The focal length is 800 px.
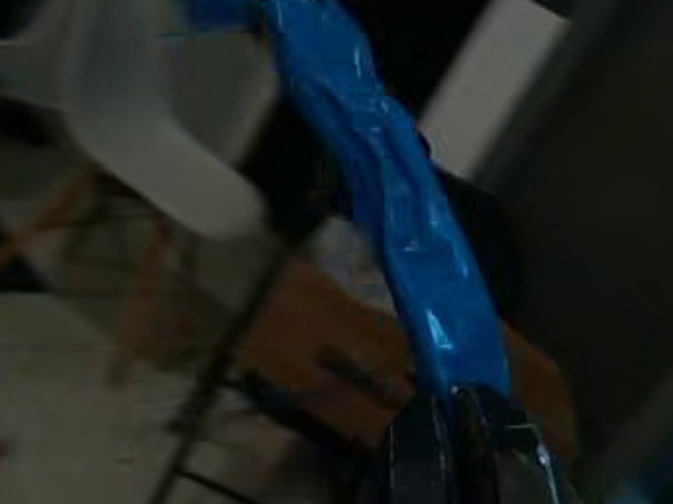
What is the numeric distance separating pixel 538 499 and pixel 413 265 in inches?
2.04

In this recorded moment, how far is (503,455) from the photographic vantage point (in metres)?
0.081

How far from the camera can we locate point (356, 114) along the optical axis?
0.132 m

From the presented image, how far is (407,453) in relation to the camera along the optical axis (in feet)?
0.275

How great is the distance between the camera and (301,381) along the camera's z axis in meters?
1.006

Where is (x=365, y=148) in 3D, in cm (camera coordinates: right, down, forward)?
(0.5, -1.6, 12.9)

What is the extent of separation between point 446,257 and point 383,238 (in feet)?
0.033

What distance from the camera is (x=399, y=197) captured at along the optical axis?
0.126 meters

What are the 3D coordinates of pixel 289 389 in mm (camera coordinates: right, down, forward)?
(-59, 175, 1017)

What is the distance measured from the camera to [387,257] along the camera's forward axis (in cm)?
12.4

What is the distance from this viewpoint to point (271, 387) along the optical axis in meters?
1.039

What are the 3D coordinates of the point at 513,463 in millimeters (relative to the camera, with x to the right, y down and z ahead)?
(18, 22, 80)

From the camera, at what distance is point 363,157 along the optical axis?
129mm

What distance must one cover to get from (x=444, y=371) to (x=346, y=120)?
1.80 inches

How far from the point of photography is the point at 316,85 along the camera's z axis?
5.40 inches
